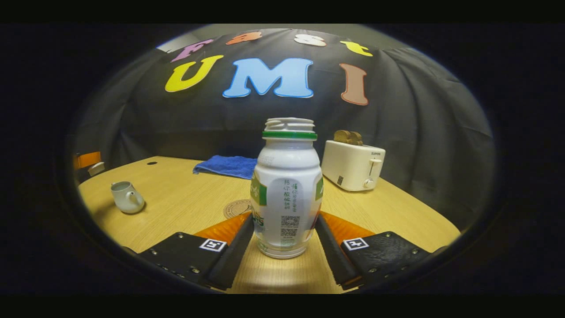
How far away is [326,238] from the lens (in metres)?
0.091

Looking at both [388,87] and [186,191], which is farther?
[388,87]

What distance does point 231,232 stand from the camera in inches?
3.59

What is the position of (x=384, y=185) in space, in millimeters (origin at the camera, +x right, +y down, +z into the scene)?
(381, 97, 428)

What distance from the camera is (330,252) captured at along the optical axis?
0.076 meters

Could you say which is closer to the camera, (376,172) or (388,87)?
(376,172)

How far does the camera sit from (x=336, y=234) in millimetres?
88

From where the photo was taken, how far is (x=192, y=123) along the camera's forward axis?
1.704 feet

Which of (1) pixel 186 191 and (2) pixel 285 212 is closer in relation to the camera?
(2) pixel 285 212

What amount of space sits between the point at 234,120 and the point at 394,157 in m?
0.754

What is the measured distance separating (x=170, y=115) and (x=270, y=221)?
74.2cm

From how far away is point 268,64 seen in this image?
0.454 metres

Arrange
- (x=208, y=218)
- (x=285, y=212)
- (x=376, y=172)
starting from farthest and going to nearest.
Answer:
(x=376, y=172)
(x=208, y=218)
(x=285, y=212)

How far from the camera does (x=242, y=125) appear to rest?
0.524 meters

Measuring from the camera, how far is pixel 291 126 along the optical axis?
85 mm

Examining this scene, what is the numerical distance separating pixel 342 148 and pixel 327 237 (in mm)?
342

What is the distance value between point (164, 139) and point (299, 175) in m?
0.766

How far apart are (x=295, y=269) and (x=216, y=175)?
0.376 meters

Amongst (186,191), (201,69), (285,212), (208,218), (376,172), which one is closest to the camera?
(285,212)

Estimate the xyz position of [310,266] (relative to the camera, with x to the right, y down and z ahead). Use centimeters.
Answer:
(3.2, 13.7, 12.0)

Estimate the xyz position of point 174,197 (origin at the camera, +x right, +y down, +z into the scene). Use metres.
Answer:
(-0.237, 0.086, 0.230)

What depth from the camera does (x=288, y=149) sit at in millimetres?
88

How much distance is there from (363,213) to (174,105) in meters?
0.860
